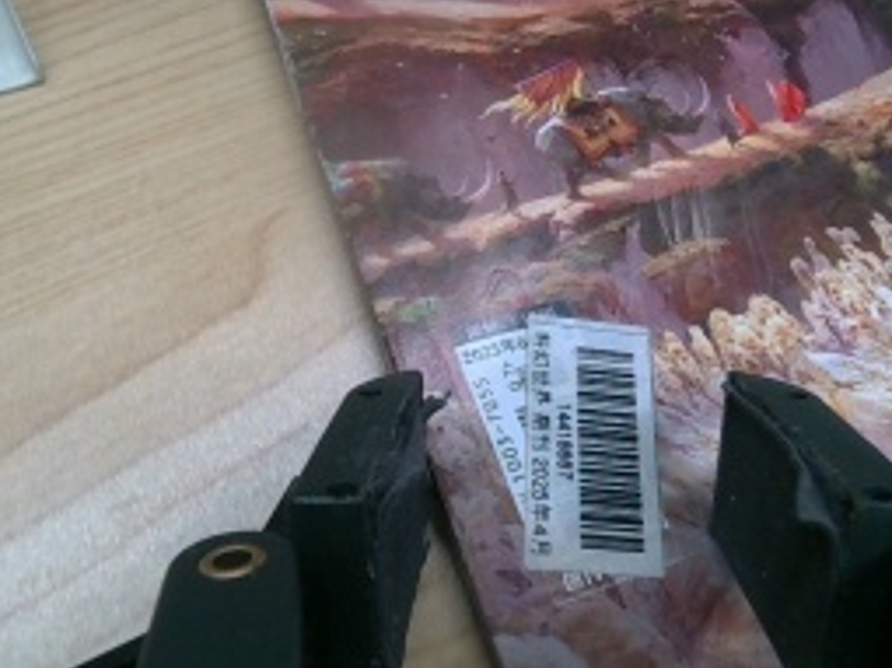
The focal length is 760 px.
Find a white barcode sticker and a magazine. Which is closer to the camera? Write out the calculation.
White barcode sticker: pixel (589, 505), depth ≈ 9.5 cm
Magazine: pixel (694, 176), depth ≈ 12.8 cm
Comparison: 9.5 < 12.8
Answer: white barcode sticker
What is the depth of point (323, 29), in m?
0.134
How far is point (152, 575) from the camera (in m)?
0.101
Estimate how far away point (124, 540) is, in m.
0.102
